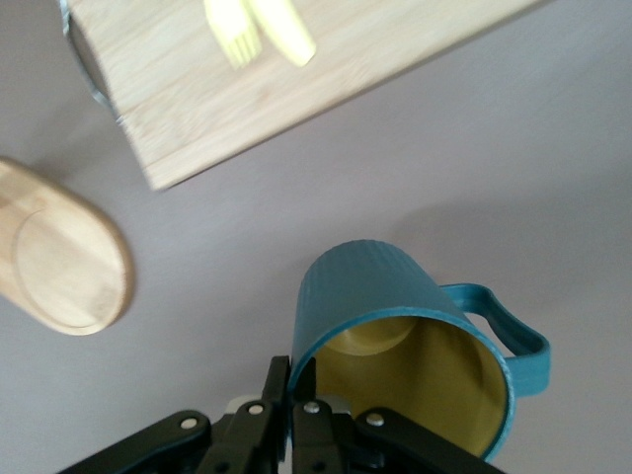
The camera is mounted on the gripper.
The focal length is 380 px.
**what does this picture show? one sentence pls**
A robot gripper's view of a blue-teal mug at its fingertips, with a wooden board, pale yellow utensils and a rounded wooden piece on a grey surface.

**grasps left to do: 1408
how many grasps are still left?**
1408 grasps

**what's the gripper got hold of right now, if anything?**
The rim of a blue-teal mug

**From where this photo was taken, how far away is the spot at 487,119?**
About 26.3cm

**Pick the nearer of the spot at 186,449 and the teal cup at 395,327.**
The spot at 186,449

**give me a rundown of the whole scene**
A black gripper at the bottom of the frame has its fingers at the rim of a blue-teal mug with a yellowish inside. A light wooden board with a metal handle is at the top, with two pale yellow utensils on it, one of them a fork. A rounded wooden piece with a shallow circular recess sits at the left, all on a plain grey surface.

